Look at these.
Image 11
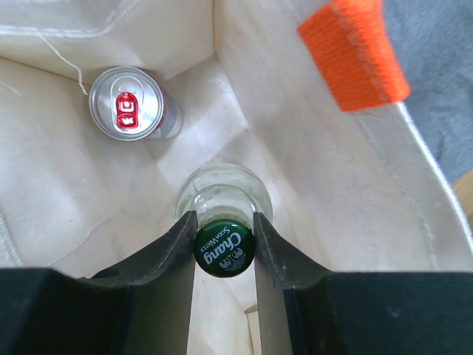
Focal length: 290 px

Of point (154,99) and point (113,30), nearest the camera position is point (113,30).
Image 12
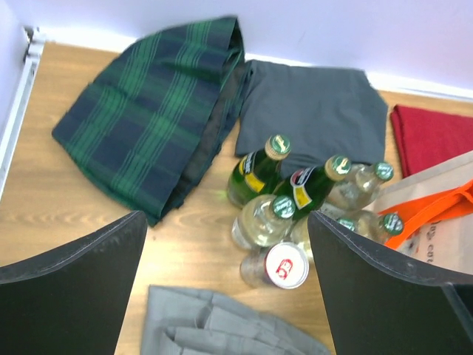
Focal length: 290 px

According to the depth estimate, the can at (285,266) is 333 millimeters from the camera.
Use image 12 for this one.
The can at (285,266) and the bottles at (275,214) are 65 millimeters apart.
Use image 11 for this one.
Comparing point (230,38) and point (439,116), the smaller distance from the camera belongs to point (230,38).
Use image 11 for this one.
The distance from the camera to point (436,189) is 106 millimeters.
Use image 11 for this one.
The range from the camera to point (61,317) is 33 millimeters.
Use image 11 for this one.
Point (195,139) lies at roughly 340 millimeters from the camera.
